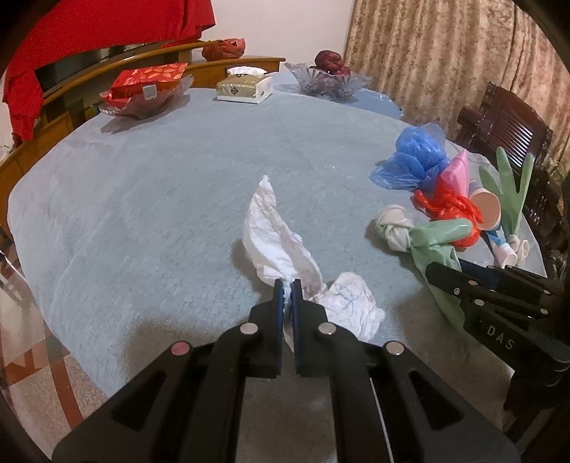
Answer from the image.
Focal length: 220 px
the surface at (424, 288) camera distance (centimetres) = 15.4
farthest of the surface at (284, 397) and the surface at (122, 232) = surface at (122, 232)
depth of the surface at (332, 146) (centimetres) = 30.1
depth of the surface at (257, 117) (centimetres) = 36.4
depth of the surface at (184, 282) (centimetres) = 14.2
